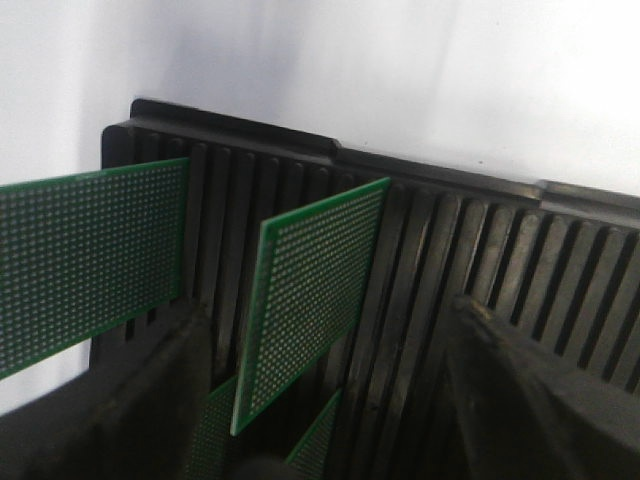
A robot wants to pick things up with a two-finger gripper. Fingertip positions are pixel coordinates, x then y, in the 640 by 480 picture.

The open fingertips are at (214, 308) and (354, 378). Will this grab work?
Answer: Yes

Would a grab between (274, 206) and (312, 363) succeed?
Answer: No

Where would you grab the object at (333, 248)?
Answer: [[213, 274], [378, 301]]

